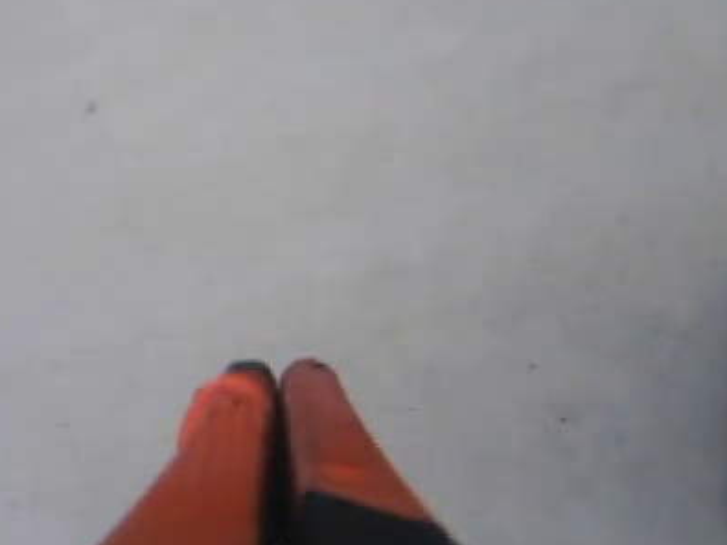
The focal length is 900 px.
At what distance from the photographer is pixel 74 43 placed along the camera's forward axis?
1.060 feet

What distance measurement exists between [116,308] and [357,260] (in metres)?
0.09

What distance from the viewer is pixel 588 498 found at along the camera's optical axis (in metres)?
0.32

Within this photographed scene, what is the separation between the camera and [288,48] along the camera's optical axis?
337mm

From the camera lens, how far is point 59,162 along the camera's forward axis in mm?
314

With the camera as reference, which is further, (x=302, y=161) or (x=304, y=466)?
(x=302, y=161)

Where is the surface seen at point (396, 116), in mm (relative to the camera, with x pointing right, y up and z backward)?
(13, 58, -339)

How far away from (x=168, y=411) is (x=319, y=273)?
0.231 ft

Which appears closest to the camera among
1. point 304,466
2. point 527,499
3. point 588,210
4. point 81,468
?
point 304,466

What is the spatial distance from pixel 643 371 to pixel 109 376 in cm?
18.6

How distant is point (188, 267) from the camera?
0.32 meters

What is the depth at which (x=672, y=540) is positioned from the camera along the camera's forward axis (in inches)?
12.85

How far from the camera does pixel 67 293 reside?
30.7 cm

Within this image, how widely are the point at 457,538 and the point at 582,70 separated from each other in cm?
17.8

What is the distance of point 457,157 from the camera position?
0.34m

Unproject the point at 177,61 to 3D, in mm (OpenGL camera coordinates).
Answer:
(-69, 79, -329)

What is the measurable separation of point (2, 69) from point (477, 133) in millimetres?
178

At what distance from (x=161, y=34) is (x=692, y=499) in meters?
0.25

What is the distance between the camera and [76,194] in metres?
0.31

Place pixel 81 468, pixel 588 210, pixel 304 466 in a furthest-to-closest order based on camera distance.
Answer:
pixel 588 210
pixel 81 468
pixel 304 466

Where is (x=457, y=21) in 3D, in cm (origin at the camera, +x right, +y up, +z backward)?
(3.7, 9.8, -35.1)

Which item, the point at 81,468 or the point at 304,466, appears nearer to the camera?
the point at 304,466
